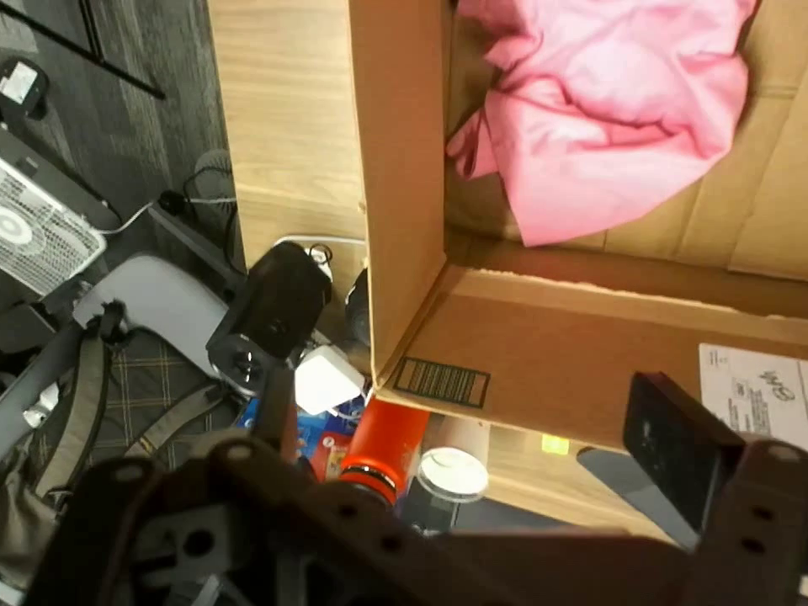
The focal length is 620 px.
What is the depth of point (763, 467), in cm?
11.1
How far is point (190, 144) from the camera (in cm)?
175.7
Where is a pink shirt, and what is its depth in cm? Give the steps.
Location: (613, 127)
Opposite edges: (465, 123), (736, 123)
Size in the image = 736 − 465 = 271 px
Real size ≈ 22.8 cm
Depth = focal length × real size ÷ size in the image = 620 × 22.8 ÷ 271 = 52.2 cm
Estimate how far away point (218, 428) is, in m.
1.437
